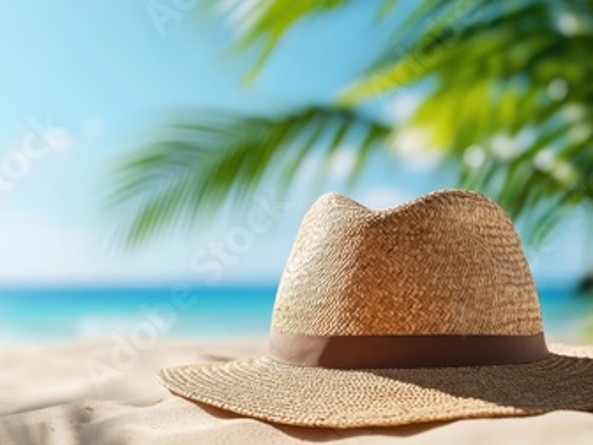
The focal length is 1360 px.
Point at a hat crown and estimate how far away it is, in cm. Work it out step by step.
Pixel: (406, 269)
Edge pixels: (283, 276), (526, 269)
Size in the image = sqrt((526 - 283)**2 + (276 - 269)**2) = 243 px
Actual size ~ 16.4 cm
Distance = focal length * actual size / size in the image = 1360 * 16.4 / 243 = 91.8 cm
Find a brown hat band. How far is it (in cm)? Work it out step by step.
Pixel: (406, 350)
Edge pixels: (269, 350), (547, 350)
Size in the image = 547 - 269 = 278 px
Actual size ~ 18.6 cm
Distance = focal length * actual size / size in the image = 1360 * 18.6 / 278 = 91.0 cm
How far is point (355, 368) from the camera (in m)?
0.909
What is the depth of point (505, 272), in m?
0.926
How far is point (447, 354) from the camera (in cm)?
90.1
